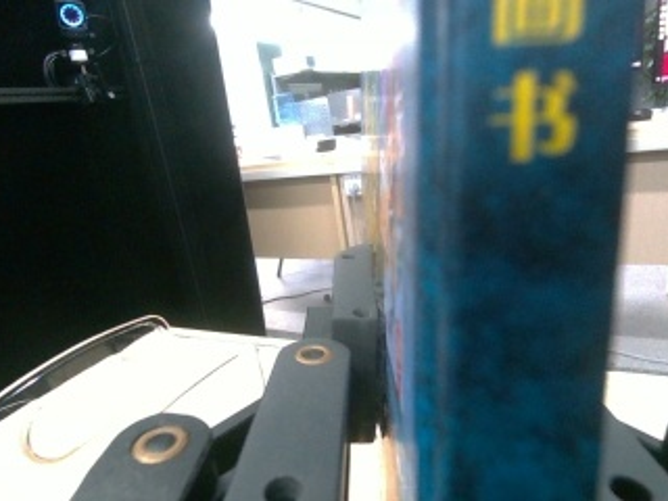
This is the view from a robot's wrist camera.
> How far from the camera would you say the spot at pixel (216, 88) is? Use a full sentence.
The distance from the camera to the spot at pixel (216, 88) is 5.2 feet.
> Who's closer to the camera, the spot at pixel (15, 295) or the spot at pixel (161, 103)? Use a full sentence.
Depth-wise, of the spot at pixel (15, 295) and the spot at pixel (161, 103), the nearer is the spot at pixel (15, 295).
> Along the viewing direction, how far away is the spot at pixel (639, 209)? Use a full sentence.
The camera is separated from the spot at pixel (639, 209) by 4.3 feet.
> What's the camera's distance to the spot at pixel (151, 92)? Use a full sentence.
The camera's distance to the spot at pixel (151, 92) comes out to 4.7 feet.
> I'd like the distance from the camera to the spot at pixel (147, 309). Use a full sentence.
The spot at pixel (147, 309) has a depth from the camera of 5.2 feet.
